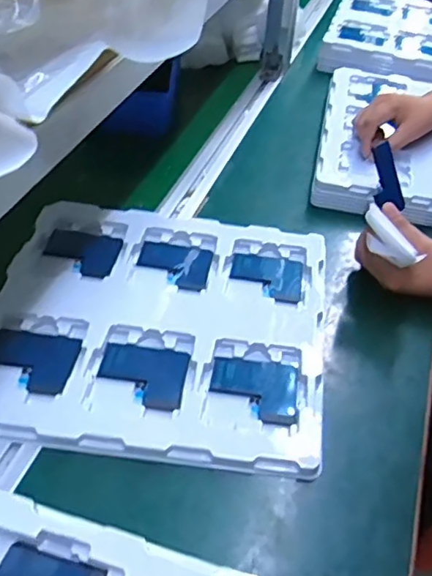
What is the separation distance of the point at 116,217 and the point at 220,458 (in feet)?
0.987

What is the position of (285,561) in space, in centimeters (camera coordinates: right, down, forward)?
(5.1, 19.4, 41.5)

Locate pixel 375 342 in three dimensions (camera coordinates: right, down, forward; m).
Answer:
(0.162, 0.055, 0.568)

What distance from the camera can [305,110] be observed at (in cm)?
84.7

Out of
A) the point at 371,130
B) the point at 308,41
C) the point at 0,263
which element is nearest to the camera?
the point at 0,263

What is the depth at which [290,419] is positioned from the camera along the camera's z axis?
19.16 inches

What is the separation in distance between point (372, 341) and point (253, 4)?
1.930 ft

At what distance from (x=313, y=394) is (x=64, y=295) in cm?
25.8

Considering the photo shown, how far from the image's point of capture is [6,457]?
1.555 feet

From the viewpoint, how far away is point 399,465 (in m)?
0.470

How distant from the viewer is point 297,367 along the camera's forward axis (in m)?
0.522

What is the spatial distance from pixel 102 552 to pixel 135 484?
0.097m

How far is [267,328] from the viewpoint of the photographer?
1.798 ft

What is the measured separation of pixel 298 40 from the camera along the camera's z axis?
95.8 cm

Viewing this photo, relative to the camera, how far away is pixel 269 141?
79.4 cm

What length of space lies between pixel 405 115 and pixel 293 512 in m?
0.469

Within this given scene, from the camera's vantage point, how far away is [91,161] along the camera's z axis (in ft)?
2.301

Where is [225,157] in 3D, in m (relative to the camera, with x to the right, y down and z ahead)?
(0.013, -0.176, 0.757)

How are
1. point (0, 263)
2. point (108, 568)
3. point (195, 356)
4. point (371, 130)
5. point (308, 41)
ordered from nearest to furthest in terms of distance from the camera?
point (108, 568)
point (195, 356)
point (0, 263)
point (371, 130)
point (308, 41)

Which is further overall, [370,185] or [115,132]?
[115,132]

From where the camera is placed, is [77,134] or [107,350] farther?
[107,350]

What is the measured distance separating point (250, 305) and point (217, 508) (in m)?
0.201

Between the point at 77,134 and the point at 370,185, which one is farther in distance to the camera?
the point at 370,185
